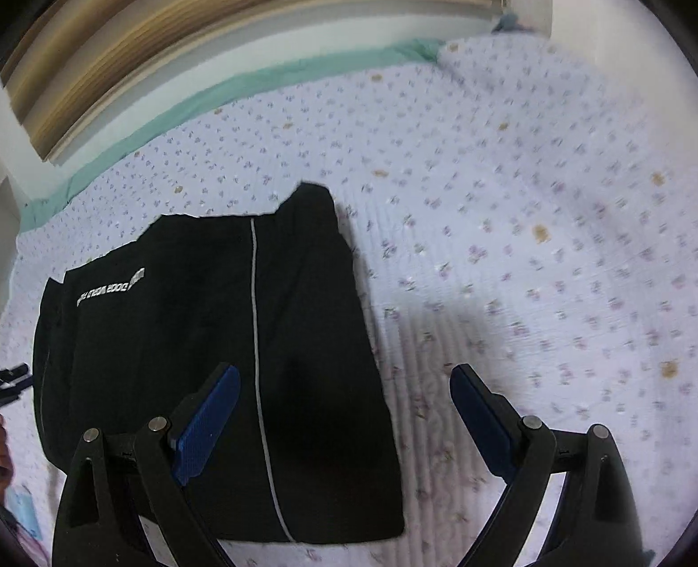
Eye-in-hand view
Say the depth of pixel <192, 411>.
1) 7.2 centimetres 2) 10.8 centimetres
1
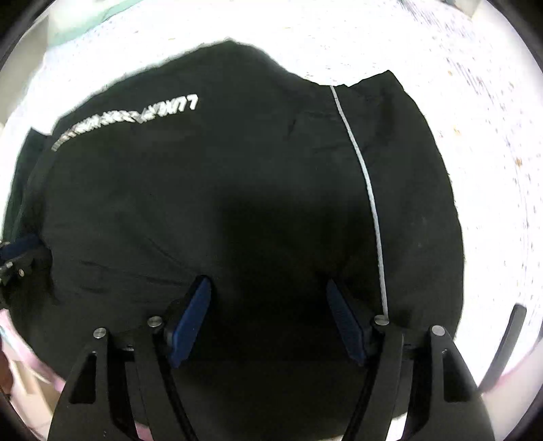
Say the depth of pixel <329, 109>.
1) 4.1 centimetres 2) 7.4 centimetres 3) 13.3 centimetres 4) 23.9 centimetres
3
